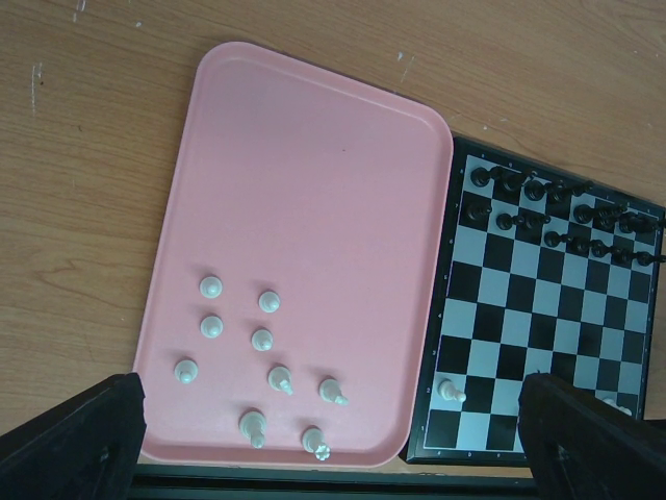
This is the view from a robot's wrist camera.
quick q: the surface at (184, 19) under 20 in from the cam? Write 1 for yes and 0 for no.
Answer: 1
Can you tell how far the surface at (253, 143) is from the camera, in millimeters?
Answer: 311
